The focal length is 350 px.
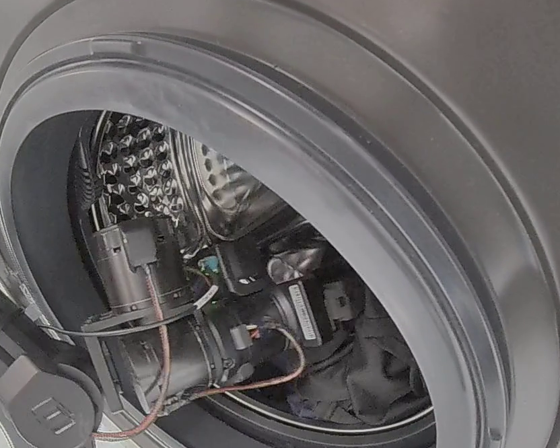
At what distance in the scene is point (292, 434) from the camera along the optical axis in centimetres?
27.1

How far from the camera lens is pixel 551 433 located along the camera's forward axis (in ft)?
0.246

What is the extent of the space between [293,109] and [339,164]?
15mm

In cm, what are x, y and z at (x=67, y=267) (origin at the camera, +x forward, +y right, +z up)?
(25.6, -17.4, -3.1)

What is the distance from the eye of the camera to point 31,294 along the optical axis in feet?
0.797

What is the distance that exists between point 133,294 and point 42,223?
0.096m

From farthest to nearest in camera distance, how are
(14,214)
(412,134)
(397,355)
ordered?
(397,355) → (14,214) → (412,134)

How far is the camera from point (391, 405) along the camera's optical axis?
0.223m

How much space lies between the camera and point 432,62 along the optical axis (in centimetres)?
5.9

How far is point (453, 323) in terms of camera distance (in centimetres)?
7.6

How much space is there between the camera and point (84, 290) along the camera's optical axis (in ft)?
0.890

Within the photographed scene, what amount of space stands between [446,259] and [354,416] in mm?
229

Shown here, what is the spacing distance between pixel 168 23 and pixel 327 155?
0.050m

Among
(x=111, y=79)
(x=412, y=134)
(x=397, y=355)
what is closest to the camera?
(x=412, y=134)

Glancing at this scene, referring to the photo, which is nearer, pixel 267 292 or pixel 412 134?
pixel 412 134

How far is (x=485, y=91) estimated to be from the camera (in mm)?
56

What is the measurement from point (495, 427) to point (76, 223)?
290 mm

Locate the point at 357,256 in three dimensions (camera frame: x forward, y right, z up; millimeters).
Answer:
(81, 18, -7)

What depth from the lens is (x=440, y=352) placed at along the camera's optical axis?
0.266ft

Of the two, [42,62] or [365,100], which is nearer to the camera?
[365,100]

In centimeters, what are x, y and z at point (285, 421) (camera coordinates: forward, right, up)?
(28.8, 0.7, -17.9)
